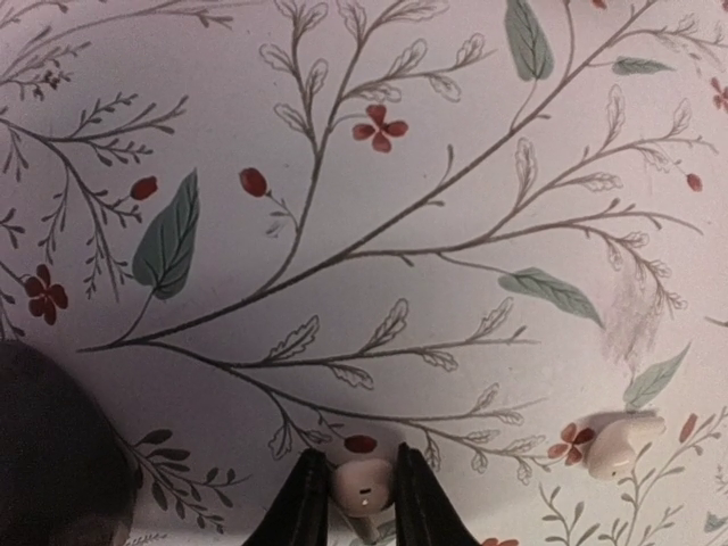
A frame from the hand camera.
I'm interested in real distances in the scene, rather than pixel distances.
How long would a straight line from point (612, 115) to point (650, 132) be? Best guess: 1.5 centimetres.
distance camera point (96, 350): Roughly 9.3 centimetres from the viewpoint.
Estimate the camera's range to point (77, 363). 9.3 centimetres, roughly.
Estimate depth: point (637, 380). Around 9.4 centimetres.
